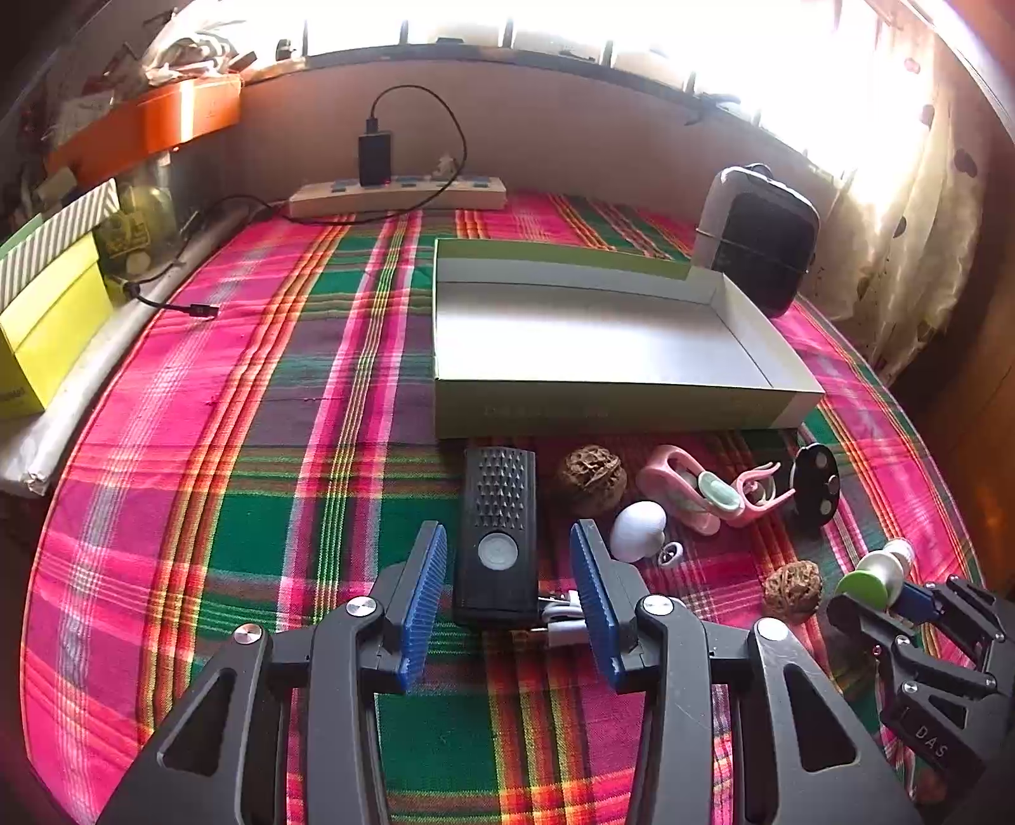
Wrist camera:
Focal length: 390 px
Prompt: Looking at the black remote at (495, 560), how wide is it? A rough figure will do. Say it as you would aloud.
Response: Twenty-five millimetres.

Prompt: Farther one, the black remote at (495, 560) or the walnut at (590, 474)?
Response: The walnut.

